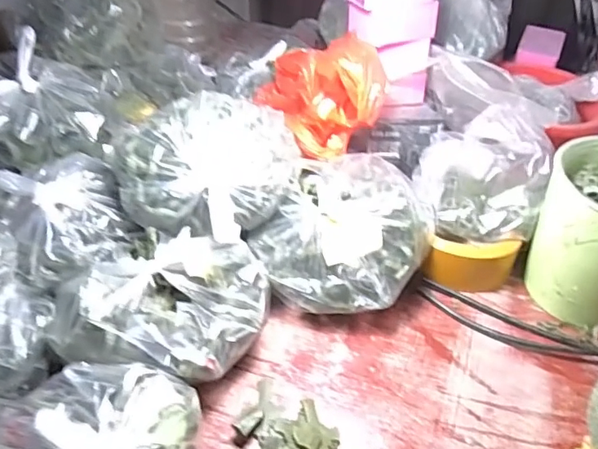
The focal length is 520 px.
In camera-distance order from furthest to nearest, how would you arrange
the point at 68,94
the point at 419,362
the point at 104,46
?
the point at 104,46 → the point at 68,94 → the point at 419,362

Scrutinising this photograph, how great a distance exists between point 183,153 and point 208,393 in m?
0.17

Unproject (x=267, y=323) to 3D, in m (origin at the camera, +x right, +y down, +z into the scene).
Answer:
(-0.025, 0.080, 0.418)

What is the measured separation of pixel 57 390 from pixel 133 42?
38.7cm

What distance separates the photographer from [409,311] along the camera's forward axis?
42.8cm

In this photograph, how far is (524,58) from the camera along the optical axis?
0.62 meters

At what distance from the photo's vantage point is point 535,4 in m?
1.21

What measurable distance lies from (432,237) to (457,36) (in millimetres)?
250

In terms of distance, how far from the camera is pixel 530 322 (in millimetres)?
416

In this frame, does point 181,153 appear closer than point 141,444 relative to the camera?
No

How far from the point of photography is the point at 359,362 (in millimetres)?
390

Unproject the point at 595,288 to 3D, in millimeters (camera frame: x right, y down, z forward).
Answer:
(225, 49, 384)

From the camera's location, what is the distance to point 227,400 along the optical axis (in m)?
0.37

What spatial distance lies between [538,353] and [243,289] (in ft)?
0.77

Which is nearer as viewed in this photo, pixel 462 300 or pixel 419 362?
pixel 419 362

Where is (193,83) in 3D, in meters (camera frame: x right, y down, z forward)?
(-0.119, -0.159, 0.588)

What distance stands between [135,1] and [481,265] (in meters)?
0.43

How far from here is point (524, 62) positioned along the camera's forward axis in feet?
2.04

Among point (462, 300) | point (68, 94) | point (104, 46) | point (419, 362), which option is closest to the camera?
point (419, 362)

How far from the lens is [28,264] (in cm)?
36.0

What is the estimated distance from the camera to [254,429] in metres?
0.34

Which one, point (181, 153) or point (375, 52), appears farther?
point (375, 52)

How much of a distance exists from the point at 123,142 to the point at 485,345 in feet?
1.03
